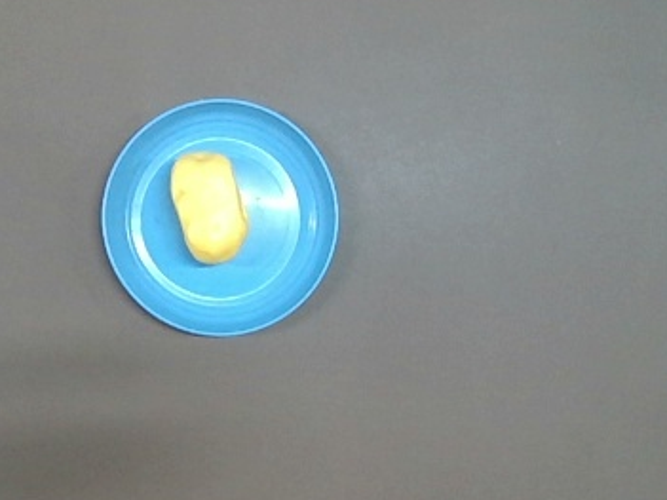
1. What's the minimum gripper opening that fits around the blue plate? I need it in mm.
Roughly 196 mm.
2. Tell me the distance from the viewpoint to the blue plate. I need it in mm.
About 632 mm.
